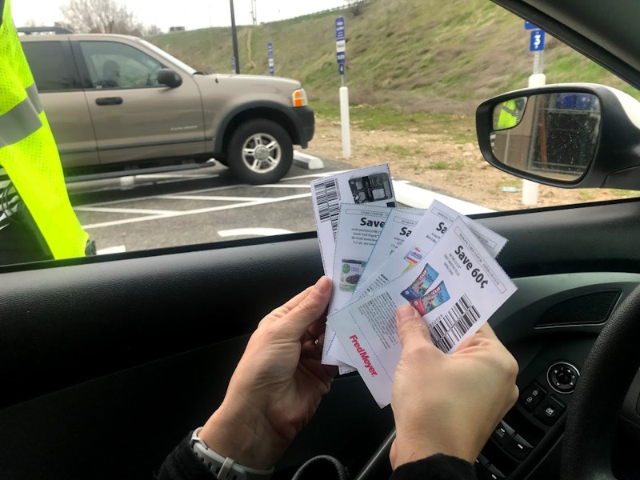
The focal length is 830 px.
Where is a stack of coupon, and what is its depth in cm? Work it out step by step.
Pixel: (400, 272)
Opposite edges: (340, 174), (446, 351)
Span in pixels = √((446 - 340)² + (351 - 174)²) = 206 px
Physical span ≈ 22.7 cm
Depth = focal length · physical span / span in pixels = 830 · 22.7 / 206 = 91.5 cm
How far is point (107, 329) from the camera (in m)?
1.125
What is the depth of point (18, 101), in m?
1.111
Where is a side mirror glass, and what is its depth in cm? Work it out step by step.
Pixel: (547, 134)
Opposite edges: (491, 137), (599, 130)
Span in pixels = √((599 - 491)² + (137 - 130)²) = 108 px
Physical span ≈ 15.0 cm
Depth = focal length · physical span / span in pixels = 830 · 15.0 / 108 = 115.3 cm
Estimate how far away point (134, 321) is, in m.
1.136
